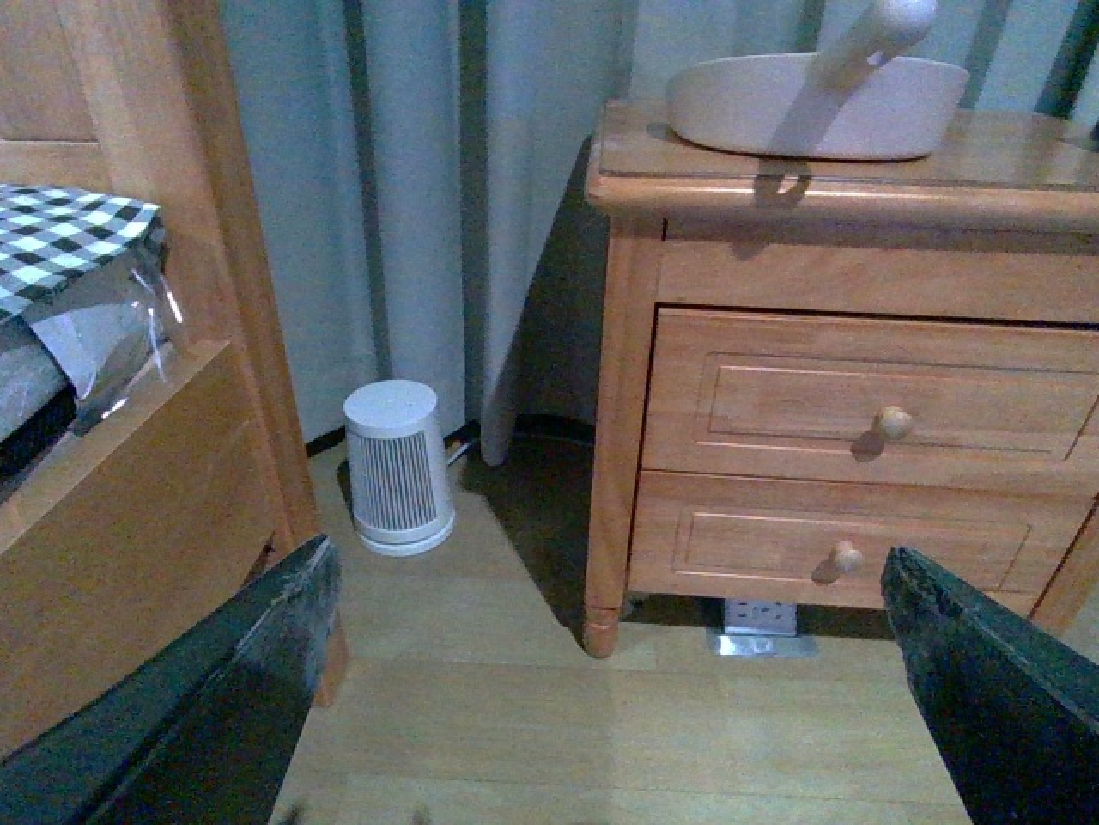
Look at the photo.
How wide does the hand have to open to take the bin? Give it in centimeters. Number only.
11.5
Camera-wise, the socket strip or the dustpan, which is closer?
dustpan
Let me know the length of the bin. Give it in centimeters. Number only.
22.0
